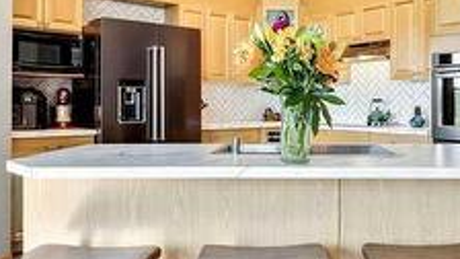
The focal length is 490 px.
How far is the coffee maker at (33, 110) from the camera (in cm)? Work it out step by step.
Edges: (30, 87), (30, 129)
Real span ≈ 34.5 cm
Span in pixels = 129 − 87 = 42 px
Distance from the camera = focal length × real span / span in pixels = 490 × 34.5 / 42 = 402.5 cm
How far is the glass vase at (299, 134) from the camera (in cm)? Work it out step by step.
Edges: (299, 105), (295, 163)
Real span ≈ 23.2 cm
Span in pixels = √((299 − 295)² + (163 − 105)²) = 58 px
Distance from the camera = focal length × real span / span in pixels = 490 × 23.2 / 58 = 196.0 cm
